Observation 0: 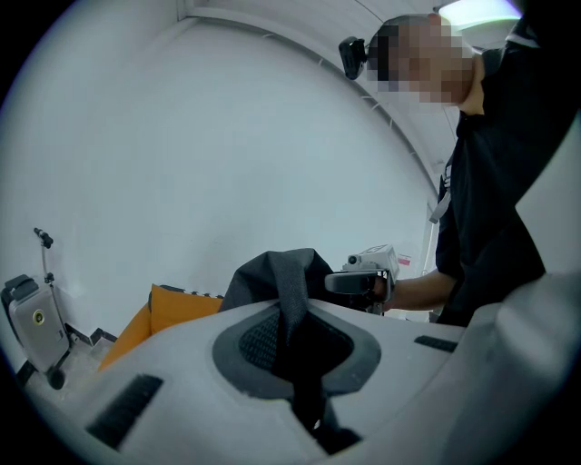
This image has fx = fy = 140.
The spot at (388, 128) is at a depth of 121.0 centimeters.
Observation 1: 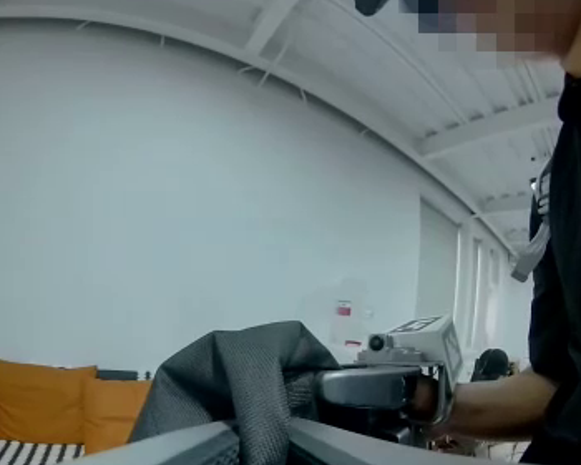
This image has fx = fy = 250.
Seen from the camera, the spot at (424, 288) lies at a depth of 270.8 centimeters.
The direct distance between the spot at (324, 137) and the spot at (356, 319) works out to 140.0 centimeters.
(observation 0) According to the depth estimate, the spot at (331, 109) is 88.3 centimeters from the camera.
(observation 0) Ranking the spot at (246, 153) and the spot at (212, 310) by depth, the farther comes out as the spot at (246, 153).
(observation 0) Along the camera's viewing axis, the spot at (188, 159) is 55.6 centimeters out.
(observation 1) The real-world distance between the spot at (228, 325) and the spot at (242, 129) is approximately 124.6 centimeters.
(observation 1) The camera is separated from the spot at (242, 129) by 163.4 centimeters.
